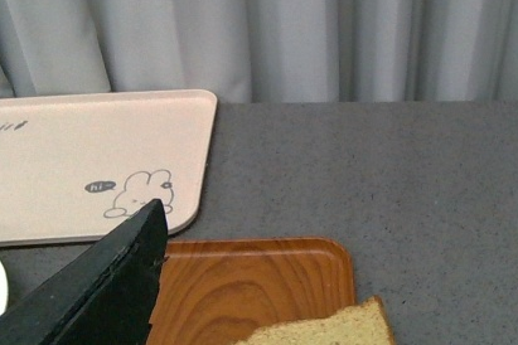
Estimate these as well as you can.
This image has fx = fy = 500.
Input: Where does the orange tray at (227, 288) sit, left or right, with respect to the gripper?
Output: Left.
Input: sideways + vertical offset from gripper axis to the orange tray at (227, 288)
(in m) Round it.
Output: You'd move 0.09 m to the left and 0.28 m down.
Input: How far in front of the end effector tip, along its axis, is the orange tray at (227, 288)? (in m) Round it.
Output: 0.21 m from the fingertips.
